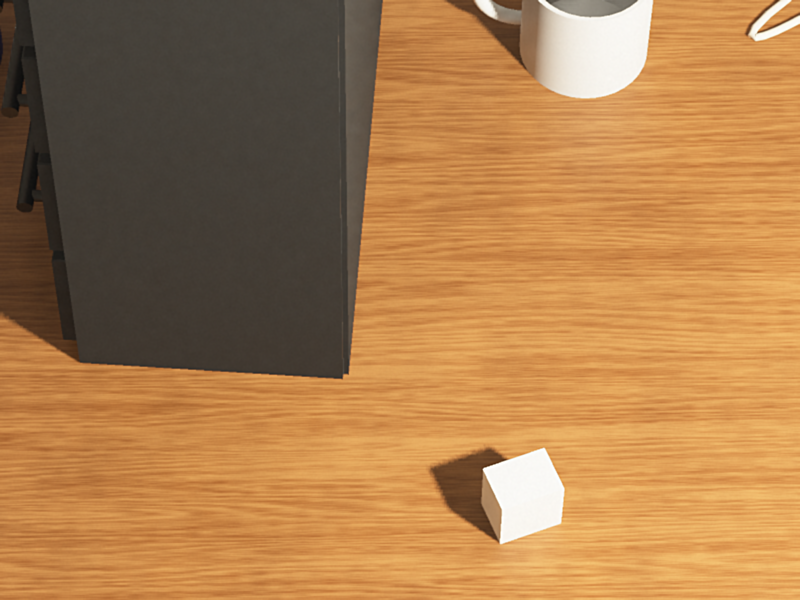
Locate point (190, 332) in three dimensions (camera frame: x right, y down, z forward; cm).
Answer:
(-13.2, 2.0, 201.7)

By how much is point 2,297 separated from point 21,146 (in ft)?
0.399

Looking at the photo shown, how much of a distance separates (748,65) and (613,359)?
0.259 meters

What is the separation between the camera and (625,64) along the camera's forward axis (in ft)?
7.086

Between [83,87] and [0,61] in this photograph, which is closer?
[83,87]

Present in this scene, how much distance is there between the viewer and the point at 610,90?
217.6cm

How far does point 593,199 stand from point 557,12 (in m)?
0.127

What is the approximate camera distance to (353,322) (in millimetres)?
2072

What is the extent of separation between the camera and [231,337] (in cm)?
201.9

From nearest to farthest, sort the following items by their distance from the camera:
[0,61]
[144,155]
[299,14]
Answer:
[299,14], [144,155], [0,61]

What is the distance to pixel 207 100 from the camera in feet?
5.948

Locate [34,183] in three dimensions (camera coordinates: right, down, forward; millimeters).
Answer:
(-235, -75, 2063)

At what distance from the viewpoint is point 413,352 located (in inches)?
81.21

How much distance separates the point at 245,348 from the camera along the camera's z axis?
79.85 inches

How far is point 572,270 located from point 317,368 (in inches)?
7.32

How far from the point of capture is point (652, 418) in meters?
2.037
